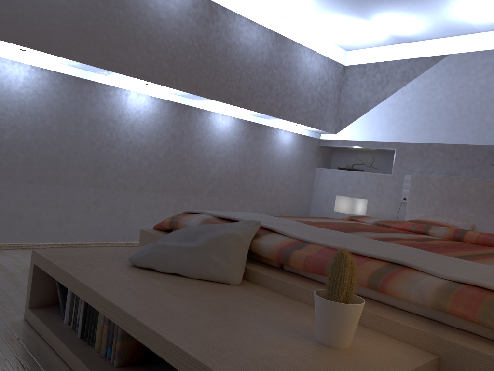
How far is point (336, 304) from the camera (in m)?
1.149
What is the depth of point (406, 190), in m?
4.461
